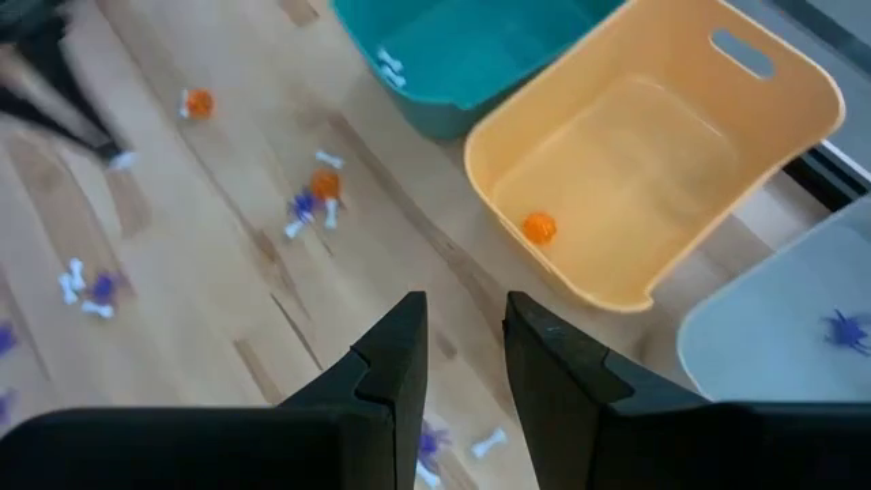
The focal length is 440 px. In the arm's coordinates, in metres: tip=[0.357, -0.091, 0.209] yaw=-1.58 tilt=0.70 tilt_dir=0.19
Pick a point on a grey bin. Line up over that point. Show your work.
Grey bin: pixel (803, 342)
Spot straight below the gripper: (496, 365)
Error right in the image ≈ 0.203 m
Error up in the image ≈ 0.014 m
Image right, in the arm's axes = (cos(yaw), sin(yaw)) = (cos(-1.58), sin(-1.58)) = (-0.009, -1.000)
Image up, in the arm's axes = (-sin(yaw), cos(yaw)) = (1.000, -0.009)
Move = error right · image right + error up · image up = 0.203 · (-0.009, -1.000) + 0.014 · (1.000, -0.009) = (0.012, -0.203) m
Target = tip + move = (0.357, -0.091) + (0.012, -0.203) = (0.369, -0.294) m
Distance to move = √(0.012² + (-0.203)²) = 0.203 m
Lined up already (within 0.02 m)? 0.203 ≥ 0.02, so no
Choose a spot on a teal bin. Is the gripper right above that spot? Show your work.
Teal bin: pixel (449, 42)
Spot straight below the gripper: (496, 365)
Error right in the image ≈ -0.028 m
Error up in the image ≈ 0.270 m
Image right, in the arm's axes = (cos(yaw), sin(yaw)) = (cos(-1.58), sin(-1.58)) = (-0.009, -1.000)
Image up, in the arm's axes = (-sin(yaw), cos(yaw)) = (1.000, -0.009)
Move = error right · image right + error up · image up = -0.028 · (-0.009, -1.000) + 0.270 · (1.000, -0.009) = (0.270, 0.026) m
Target = tip + move = (0.357, -0.091) + (0.270, 0.026) = (0.627, -0.065) m
Distance to move = √(0.270² + 0.026²) = 0.271 m
Lined up (within 0.02 m)? 0.271 ≥ 0.02, so no
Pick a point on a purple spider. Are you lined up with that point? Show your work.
Purple spider: pixel (847, 327)
Spot straight below the gripper: (496, 365)
Error right in the image ≈ 0.231 m
Error up in the image ≈ 0.023 m
Image right, in the arm's axes = (cos(yaw), sin(yaw)) = (cos(-1.58), sin(-1.58)) = (-0.009, -1.000)
Image up, in the arm's axes = (-sin(yaw), cos(yaw)) = (1.000, -0.009)
Move = error right · image right + error up · image up = 0.231 · (-0.009, -1.000) + 0.023 · (1.000, -0.009) = (0.021, -0.231) m
Target = tip + move = (0.357, -0.091) + (0.021, -0.231) = (0.378, -0.322) m
Distance to move = √(0.021² + (-0.231)²) = 0.232 m
Lined up (within 0.02 m)? 0.232 ≥ 0.02, so no
